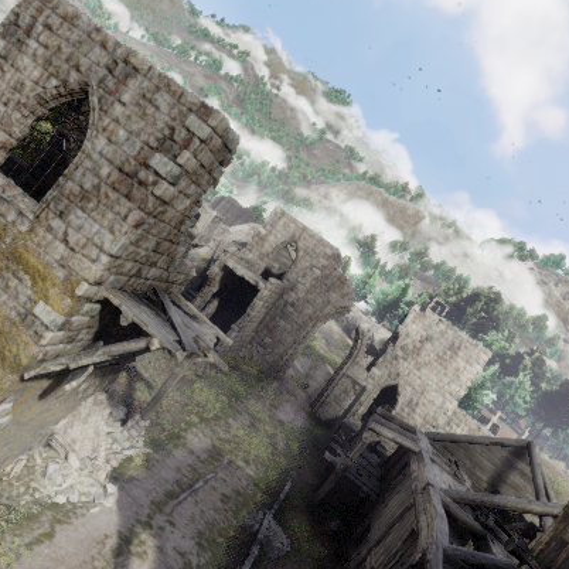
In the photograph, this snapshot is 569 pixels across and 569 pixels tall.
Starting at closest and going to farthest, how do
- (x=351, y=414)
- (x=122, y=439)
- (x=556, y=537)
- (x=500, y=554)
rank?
1. (x=556, y=537)
2. (x=500, y=554)
3. (x=122, y=439)
4. (x=351, y=414)

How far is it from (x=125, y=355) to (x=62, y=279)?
251 cm

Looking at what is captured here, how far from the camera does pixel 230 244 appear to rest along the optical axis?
146ft

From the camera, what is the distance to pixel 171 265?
13744 mm

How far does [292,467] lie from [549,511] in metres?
12.7

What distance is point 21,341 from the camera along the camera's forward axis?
10466 millimetres

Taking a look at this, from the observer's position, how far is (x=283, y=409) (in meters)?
30.1

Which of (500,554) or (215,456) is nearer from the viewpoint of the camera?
(500,554)

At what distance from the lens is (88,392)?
15074 mm

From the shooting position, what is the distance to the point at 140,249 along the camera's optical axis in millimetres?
11397

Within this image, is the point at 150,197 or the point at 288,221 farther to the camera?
the point at 288,221

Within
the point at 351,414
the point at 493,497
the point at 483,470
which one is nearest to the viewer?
the point at 493,497

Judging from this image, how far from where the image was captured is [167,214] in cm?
1132

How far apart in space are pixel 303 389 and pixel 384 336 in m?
36.9

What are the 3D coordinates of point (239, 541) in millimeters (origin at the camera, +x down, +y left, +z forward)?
(9093, 1543, 16949)

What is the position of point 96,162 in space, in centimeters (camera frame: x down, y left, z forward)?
(-285, 431, 1050)

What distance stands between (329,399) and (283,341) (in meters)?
5.30

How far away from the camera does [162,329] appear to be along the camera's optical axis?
1150 centimetres

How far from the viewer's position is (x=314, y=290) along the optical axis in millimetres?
34039

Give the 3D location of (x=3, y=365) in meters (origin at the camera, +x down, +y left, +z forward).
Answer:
(1.75, 6.17, 10.48)

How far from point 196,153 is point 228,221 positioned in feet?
227

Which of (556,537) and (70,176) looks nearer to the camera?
(556,537)

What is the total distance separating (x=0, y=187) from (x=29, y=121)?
5.69 ft
